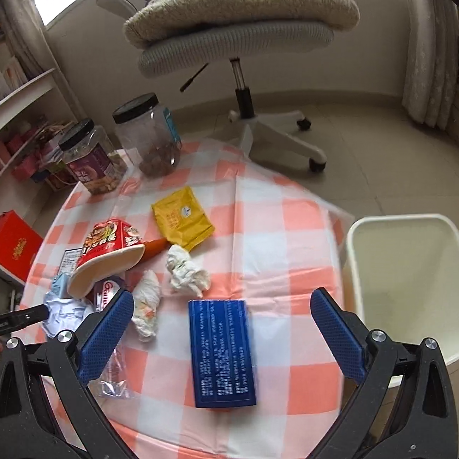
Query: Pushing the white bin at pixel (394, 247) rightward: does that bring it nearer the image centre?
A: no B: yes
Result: A
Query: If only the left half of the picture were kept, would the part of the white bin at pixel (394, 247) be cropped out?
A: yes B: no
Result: A
